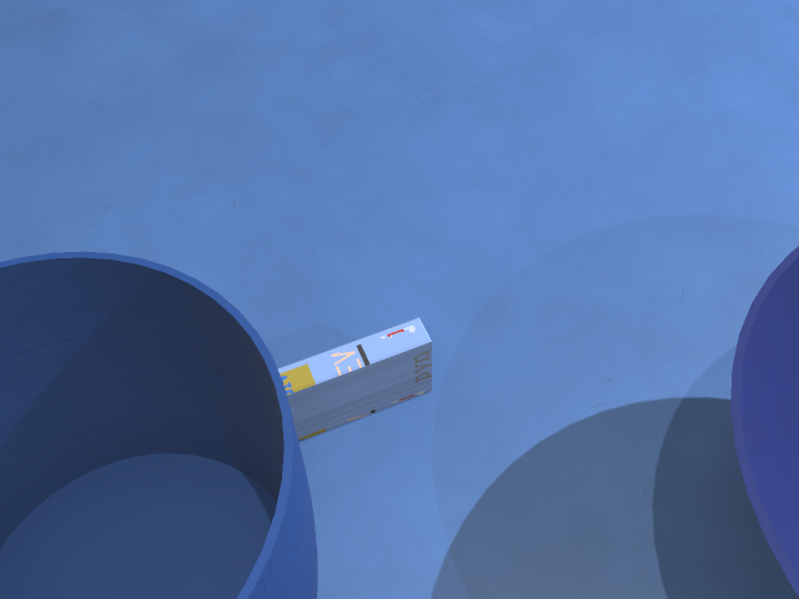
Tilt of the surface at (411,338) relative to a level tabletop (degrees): 1
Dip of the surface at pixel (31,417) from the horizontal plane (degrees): 85
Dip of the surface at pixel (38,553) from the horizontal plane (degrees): 0
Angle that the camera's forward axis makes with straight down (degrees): 36
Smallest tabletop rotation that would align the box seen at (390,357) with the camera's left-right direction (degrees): 23
